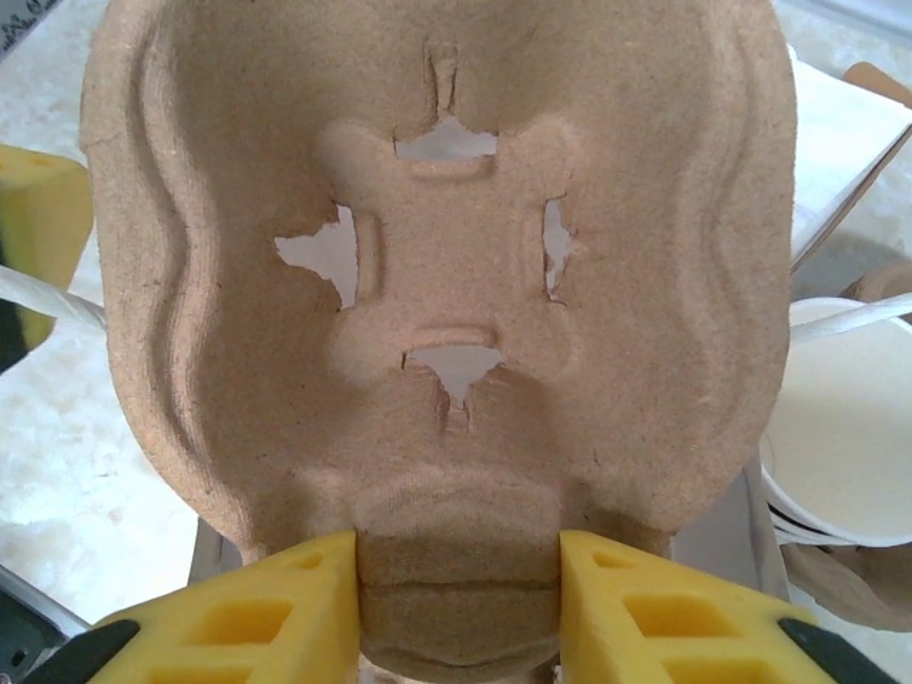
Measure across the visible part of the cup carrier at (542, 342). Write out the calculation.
Actual size ≈ 10.3 cm
Edge pixels: (107, 342), (787, 342)
Size in pixels = 787 - 107 = 680 px
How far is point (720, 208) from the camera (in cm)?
8.4
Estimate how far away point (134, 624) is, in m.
0.064
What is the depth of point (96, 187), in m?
0.081
